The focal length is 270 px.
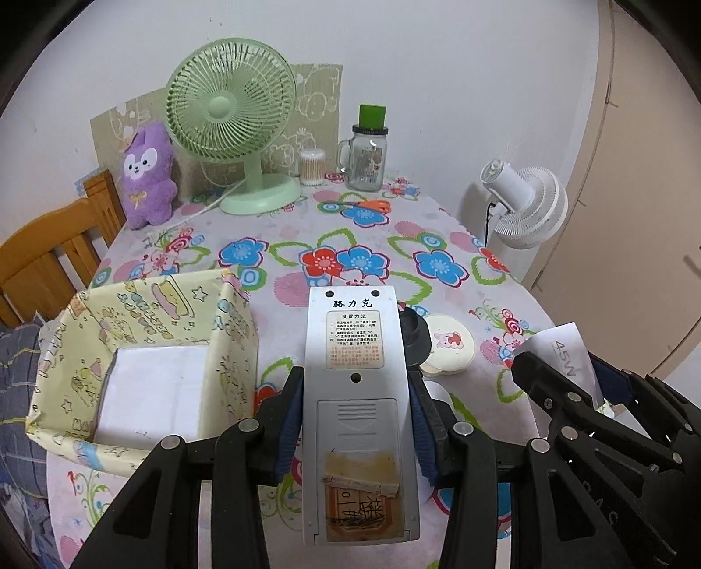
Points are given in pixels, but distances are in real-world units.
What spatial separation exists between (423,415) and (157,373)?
0.260m

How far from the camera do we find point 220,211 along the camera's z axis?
0.461m

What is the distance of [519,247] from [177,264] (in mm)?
845

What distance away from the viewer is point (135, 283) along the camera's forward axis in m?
0.182

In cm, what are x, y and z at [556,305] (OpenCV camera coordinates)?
(102.8, -0.1, 107.9)

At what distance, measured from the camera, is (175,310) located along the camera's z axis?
8.22 inches

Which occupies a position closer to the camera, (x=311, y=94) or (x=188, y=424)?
(x=188, y=424)

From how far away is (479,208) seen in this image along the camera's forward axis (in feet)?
2.774

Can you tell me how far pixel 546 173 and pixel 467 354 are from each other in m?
0.713

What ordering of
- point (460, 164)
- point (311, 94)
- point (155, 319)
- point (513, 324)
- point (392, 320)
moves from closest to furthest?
point (392, 320) → point (155, 319) → point (513, 324) → point (311, 94) → point (460, 164)

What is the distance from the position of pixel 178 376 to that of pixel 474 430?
0.842ft

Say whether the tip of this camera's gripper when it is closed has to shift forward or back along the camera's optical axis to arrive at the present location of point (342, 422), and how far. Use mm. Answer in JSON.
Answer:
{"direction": "back", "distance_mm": 34}

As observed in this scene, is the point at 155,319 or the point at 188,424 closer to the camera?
the point at 188,424

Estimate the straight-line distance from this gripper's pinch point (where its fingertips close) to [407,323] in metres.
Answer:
0.151

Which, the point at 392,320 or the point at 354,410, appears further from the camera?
the point at 392,320

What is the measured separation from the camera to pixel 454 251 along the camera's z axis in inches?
15.86

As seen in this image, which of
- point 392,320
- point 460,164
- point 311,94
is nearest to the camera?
point 392,320

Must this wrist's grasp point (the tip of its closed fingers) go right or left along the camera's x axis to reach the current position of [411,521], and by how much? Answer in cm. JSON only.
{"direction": "right", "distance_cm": 2.1}

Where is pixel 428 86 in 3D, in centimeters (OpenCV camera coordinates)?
(19.3, -56.0, 49.7)

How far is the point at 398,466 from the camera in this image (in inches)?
3.41

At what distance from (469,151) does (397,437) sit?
85.1 centimetres

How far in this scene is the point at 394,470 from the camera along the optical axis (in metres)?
0.085

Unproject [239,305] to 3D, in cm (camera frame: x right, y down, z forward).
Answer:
(-8.9, 0.0, 20.0)

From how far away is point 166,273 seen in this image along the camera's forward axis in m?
0.334

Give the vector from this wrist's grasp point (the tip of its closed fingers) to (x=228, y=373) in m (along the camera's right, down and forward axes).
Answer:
(-0.079, 0.008, 0.024)

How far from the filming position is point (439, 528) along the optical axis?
0.494ft

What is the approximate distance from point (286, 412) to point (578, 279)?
1.349m
